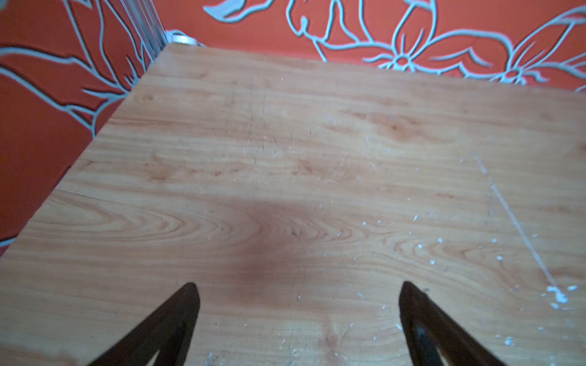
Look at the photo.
(1) The spot at pixel 192,264: less than 28 cm from camera?
Solution: yes
(2) Farther one, the spot at pixel 425,289 or the spot at pixel 274,65?
Solution: spot at pixel 274,65
(3) Judge whether the spot at pixel 190,323 lies more than 19 cm away from the camera.
Solution: no
(4) The spot at pixel 98,296 — depth? (in centimeters)
Solution: 19.1
